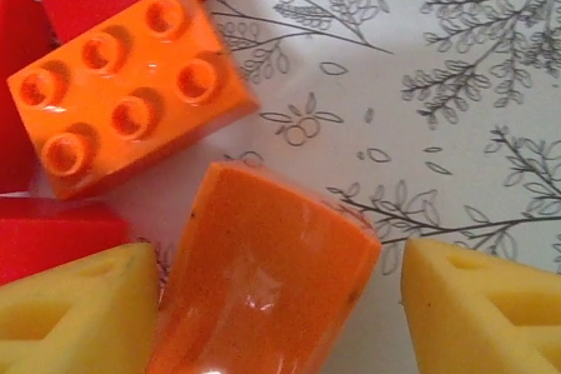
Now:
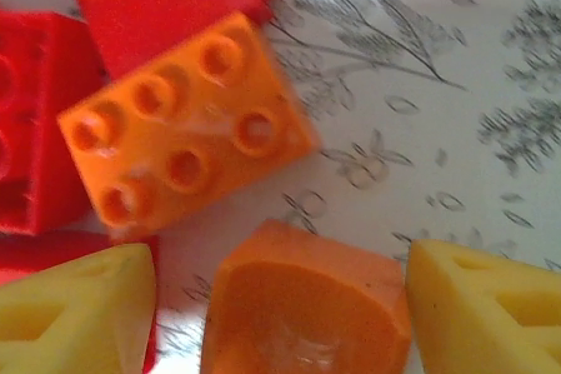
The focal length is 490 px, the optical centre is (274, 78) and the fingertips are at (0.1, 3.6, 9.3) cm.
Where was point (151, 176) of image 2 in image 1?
[97, 127]
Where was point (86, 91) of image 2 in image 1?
[36, 58]
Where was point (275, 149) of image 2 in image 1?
[215, 97]
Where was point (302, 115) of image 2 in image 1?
[243, 78]
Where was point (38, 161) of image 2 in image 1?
out of view
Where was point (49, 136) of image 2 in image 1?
out of view
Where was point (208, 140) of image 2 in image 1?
[151, 92]
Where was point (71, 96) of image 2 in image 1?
[20, 63]
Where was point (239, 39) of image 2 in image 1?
out of view
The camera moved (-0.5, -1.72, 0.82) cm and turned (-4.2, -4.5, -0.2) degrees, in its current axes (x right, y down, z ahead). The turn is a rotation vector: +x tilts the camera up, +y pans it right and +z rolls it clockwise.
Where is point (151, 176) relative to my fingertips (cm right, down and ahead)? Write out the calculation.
Same point in image 1: (97, 127)
Lens distortion: small
Corrected for the turn = (97, 127) rotated by (4.2, 4.5, 0.2) degrees = (140, 90)
Shift in y = 90 - 176 = -86 px
Pixels from centre = 90 - 78 = 12 px
Depth = (focal length × move down - pixels from centre × move ahead) / shift = (490 × (-1.72) - 12 × 0.82) / (-86) = (-842.8 - 9.84) / (-86) = -852.64 / (-86) = 9.9 cm
Right of the camera = (x - centre x) × depth / focal length = (151 - 274) × 9.9 / 490 = -2.5 cm
Down from the camera = (y - centre y) × depth / focal length = (176 - 78) × 9.9 / 490 = 2.0 cm
Offset = (right, down, depth) - fingertips = (-2.5, 2.0, 9.9) - (0.1, 3.6, 9.3) = (-2.6, -1.6, 0.6) cm
Is that point where the fingertips would close? maybe
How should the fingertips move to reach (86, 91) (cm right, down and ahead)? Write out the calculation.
Same point in image 1: (36, 58)
Lens distortion: small
Corrected for the turn = (36, 58) rotated by (4.2, 4.5, 0.2) degrees = (81, 22)
Shift in y = 22 - 91 = -69 px
Pixels from centre = 22 - 78 = -56 px
Depth = (focal length × move down - pixels from centre × move ahead) / shift = (490 × (-1.72) - (-56) × 0.82) / (-69) = (-842.8 - (-45.92)) / (-69) = -796.88 / (-69) = 11.5 cm
Right of the camera = (x - centre x) × depth / focal length = (86 - 274) × 11.5 / 490 = -4.4 cm
Down from the camera = (y - centre y) × depth / focal length = (91 - 78) × 11.5 / 490 = 0.3 cm
Offset = (right, down, depth) - fingertips = (-4.4, 0.3, 11.5) - (0.1, 3.6, 9.3) = (-4.5, -3.3, 2.2) cm
Is that point where the fingertips would close? no
